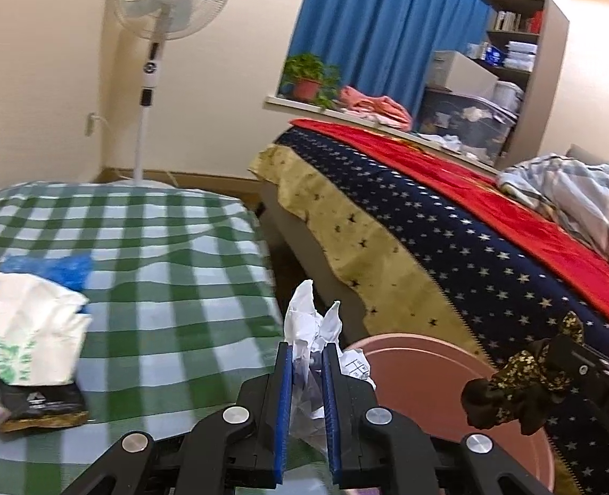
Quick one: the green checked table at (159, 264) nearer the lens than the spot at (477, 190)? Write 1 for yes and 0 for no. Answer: 1
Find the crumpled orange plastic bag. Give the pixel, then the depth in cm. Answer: I can't see the crumpled orange plastic bag here.
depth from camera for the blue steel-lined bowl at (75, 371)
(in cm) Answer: I can't spot any blue steel-lined bowl.
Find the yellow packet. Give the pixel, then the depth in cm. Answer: I can't tell, because I don't see any yellow packet.
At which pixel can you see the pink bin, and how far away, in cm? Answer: (420, 387), 34.0 cm
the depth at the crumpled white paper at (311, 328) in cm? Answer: roughly 13.1 cm
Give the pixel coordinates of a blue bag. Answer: (48, 267)
